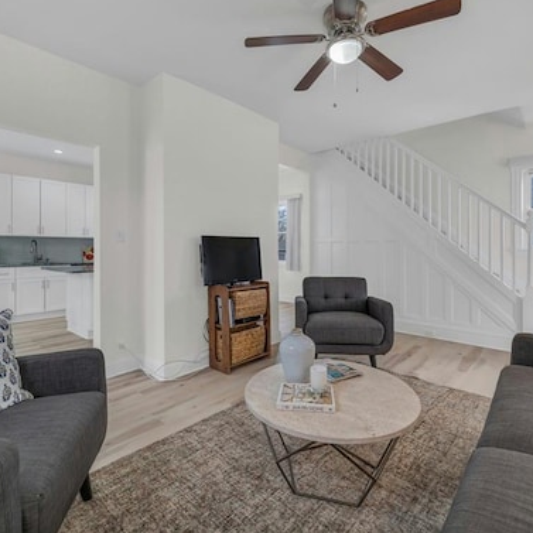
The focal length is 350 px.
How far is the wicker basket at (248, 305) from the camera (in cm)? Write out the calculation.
Edge pixels: (232, 303), (268, 303)
Actual size ≈ 33.4 cm
Size in the image = 268 − 232 = 36 px
Depth = focal length × actual size ÷ size in the image = 350 × 33.4 ÷ 36 = 324.7 cm
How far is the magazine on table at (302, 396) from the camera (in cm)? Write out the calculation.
Edge pixels: (276, 398), (336, 401)
Actual size ≈ 27.1 cm
Size in the image = √((336 − 276)² + (401 − 398)²) = 60 px
Depth = focal length × actual size ÷ size in the image = 350 × 27.1 ÷ 60 = 158.1 cm
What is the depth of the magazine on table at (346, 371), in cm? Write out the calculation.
Edge pixels: (328, 380), (360, 372)
Actual size ≈ 18.2 cm
Size in the image = √((360 − 328)² + (380 − 372)²) = 33 px
Depth = focal length × actual size ÷ size in the image = 350 × 18.2 ÷ 33 = 193.0 cm
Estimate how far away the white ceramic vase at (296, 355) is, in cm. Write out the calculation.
Edge pixels: (296, 328), (296, 383)
Actual size ≈ 28.1 cm
Size in the image = 383 − 328 = 55 px
Depth = focal length × actual size ÷ size in the image = 350 × 28.1 ÷ 55 = 178.8 cm
